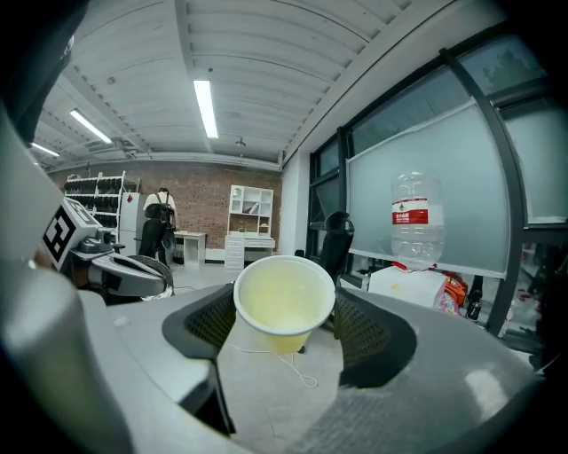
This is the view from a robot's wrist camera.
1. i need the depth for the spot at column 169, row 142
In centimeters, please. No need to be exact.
215 centimeters
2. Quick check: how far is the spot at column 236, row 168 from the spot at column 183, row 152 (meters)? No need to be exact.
1.26 meters
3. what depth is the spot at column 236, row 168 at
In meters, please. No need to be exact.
2.97 meters
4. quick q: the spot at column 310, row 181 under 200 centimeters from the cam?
no
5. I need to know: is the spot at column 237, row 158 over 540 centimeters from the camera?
no
